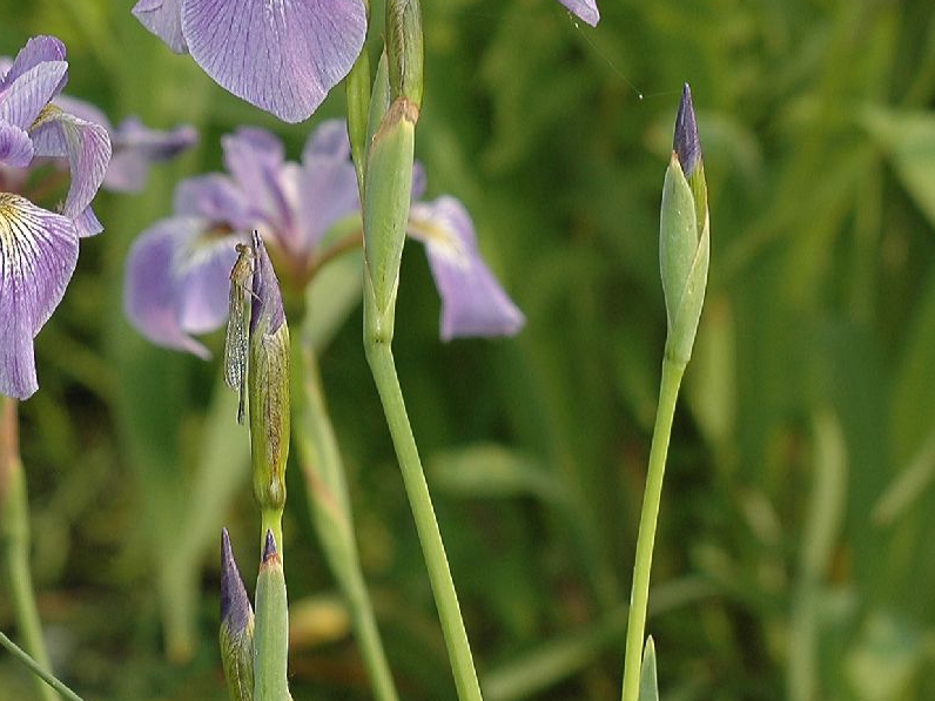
Quick one: depth of the flower bud located at (685, 236)? Round it.
Answer:
0.46 m
What size is the flower bud located at (685, 236) along its longest edge? Round it.
Answer:
0.05 m
How long is the unopened bud with purple tip located at (267, 389) from one end to the other? Round it.
Answer:
0.05 m
